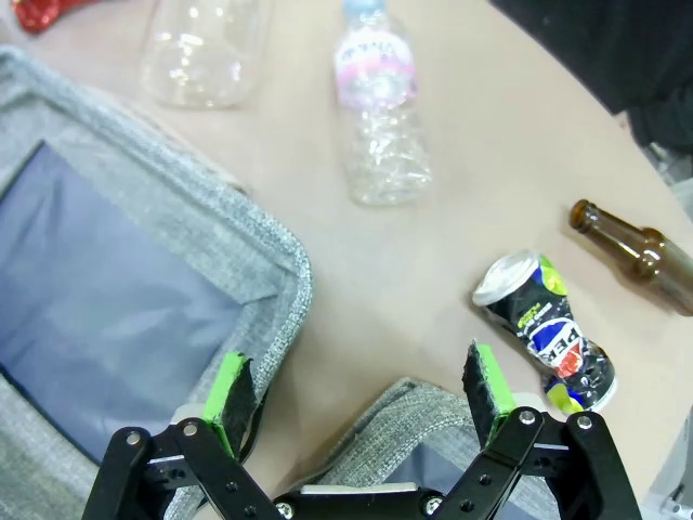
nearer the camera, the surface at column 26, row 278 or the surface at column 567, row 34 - the surface at column 26, row 278
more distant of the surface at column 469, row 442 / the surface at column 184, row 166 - the surface at column 469, row 442
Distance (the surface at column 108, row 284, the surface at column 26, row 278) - 78 millimeters
